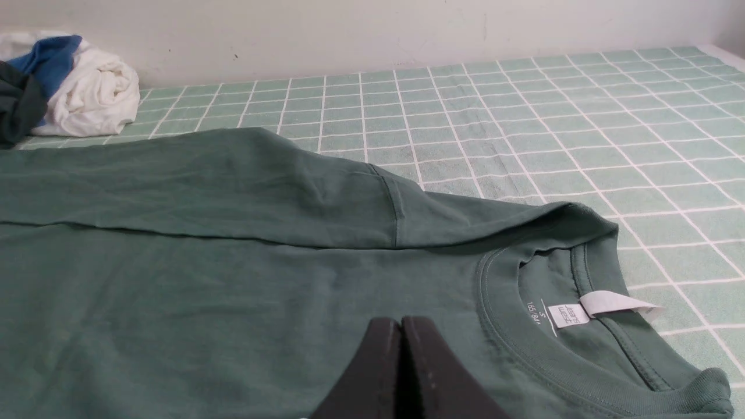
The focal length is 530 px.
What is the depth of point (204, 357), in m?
0.315
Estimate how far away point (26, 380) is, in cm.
30.5
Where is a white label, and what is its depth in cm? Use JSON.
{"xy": [567, 313], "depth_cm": 32.5}
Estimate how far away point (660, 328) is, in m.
0.315
